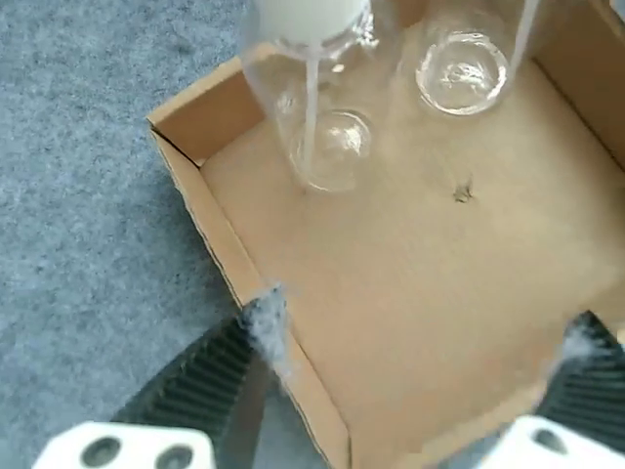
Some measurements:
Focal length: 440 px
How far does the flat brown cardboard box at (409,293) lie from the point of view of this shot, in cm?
17.3
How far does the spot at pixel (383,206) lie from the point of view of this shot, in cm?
18.0
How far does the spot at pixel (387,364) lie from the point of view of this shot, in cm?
17.1
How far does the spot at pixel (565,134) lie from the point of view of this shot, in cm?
17.1
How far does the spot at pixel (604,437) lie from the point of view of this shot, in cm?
7.4
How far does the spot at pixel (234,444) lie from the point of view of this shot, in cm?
8.5
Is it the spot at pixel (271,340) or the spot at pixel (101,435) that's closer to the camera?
spot at pixel (101,435)
